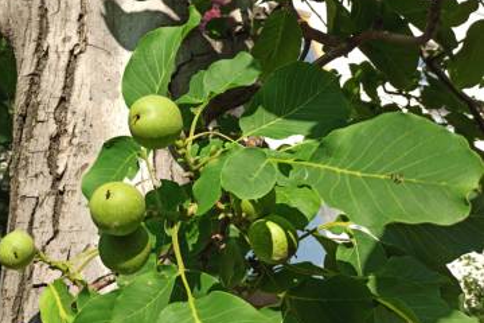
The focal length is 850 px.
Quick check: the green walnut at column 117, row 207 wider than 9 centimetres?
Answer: No.
